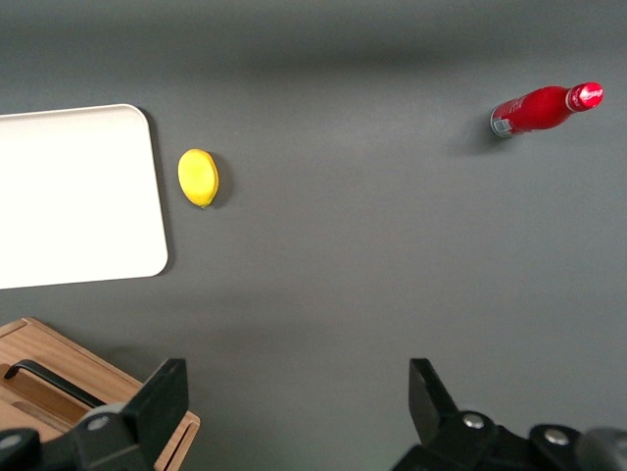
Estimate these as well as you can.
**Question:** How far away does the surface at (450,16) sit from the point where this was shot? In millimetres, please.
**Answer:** I'd say 554 mm.

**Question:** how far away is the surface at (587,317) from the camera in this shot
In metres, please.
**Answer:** Somewhere near 0.63 m.

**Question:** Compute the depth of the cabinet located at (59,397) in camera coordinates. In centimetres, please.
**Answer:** I'd say 52 cm.

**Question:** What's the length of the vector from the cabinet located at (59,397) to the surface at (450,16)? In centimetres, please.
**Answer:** About 79 cm, straight-line.

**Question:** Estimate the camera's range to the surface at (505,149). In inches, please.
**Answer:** 23 in, roughly.

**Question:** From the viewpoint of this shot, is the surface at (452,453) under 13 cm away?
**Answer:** Yes

